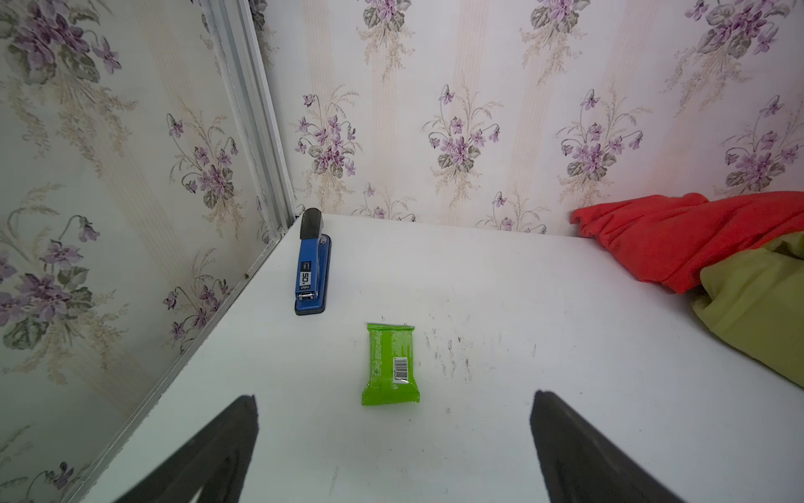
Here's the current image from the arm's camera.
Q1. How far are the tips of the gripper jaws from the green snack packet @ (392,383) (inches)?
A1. 7.5 in

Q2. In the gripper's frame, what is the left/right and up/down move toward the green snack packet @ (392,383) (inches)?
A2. left by 0.1 in and down by 5.6 in

